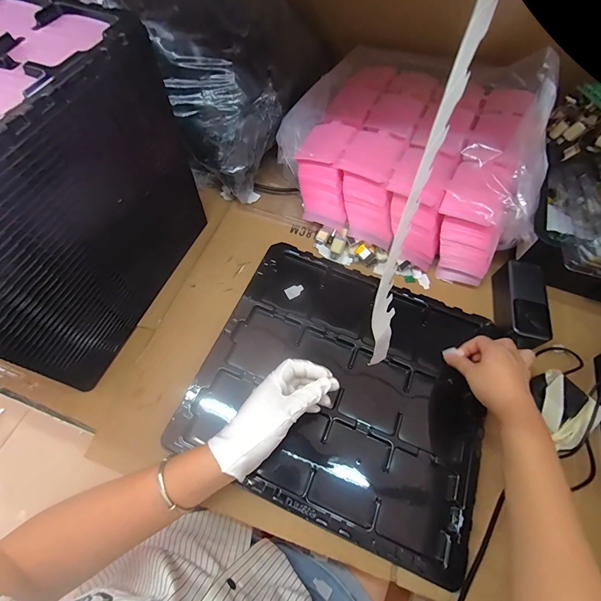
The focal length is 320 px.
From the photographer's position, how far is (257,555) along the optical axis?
42.1cm

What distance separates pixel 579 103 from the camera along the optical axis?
535 mm

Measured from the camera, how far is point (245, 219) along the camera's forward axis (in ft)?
1.897

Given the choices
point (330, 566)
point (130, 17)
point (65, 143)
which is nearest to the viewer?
point (65, 143)

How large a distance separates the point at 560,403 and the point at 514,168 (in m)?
0.316

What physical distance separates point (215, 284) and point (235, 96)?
0.951 feet

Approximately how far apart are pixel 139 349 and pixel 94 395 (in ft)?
0.267

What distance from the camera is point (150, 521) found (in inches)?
12.44

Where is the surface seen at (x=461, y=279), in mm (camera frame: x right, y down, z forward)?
(264, -34, 529)

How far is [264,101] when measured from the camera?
0.521 metres

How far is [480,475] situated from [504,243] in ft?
1.105

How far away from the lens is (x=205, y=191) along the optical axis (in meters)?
0.602

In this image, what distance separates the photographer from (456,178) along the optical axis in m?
0.481

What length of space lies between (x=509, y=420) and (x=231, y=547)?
0.381 metres

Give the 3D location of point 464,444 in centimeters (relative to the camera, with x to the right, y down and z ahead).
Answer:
(21.0, 18.4, 41.3)

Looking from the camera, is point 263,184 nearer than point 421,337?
No

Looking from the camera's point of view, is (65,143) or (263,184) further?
(263,184)

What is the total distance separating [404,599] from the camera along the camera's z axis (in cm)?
56.0

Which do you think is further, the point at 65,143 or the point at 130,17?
the point at 130,17

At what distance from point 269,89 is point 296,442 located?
558mm

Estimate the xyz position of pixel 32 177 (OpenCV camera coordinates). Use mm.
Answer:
(-229, -105, 275)

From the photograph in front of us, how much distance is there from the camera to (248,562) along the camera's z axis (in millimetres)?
400

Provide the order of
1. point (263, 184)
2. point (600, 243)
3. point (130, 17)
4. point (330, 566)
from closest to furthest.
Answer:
point (130, 17)
point (600, 243)
point (330, 566)
point (263, 184)
